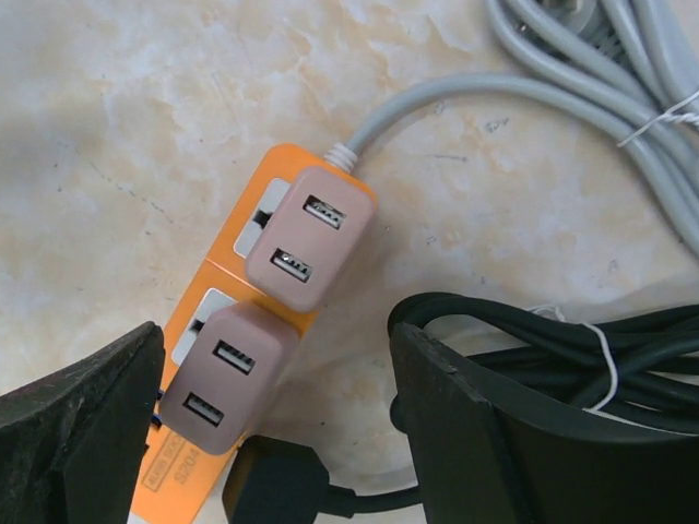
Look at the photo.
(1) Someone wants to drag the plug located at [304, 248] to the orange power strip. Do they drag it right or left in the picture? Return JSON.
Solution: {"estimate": "left"}
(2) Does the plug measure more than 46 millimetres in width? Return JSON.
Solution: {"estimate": false}
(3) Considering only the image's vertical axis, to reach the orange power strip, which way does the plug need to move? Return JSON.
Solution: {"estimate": "down"}
